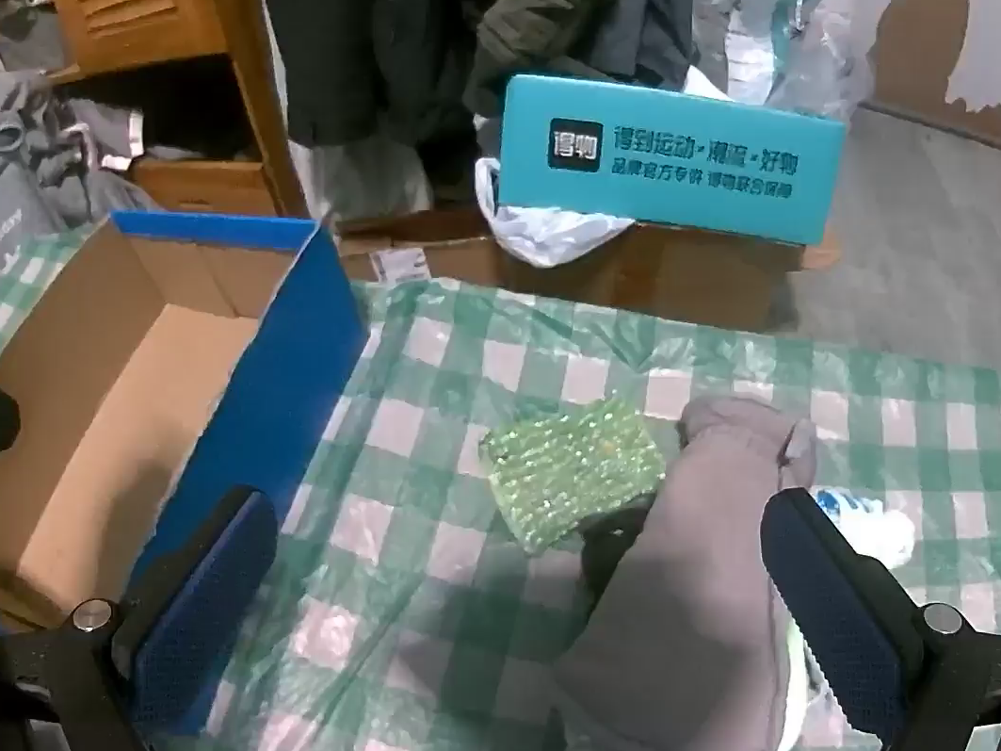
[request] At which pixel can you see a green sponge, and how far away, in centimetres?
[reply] (574, 474), 35 centimetres
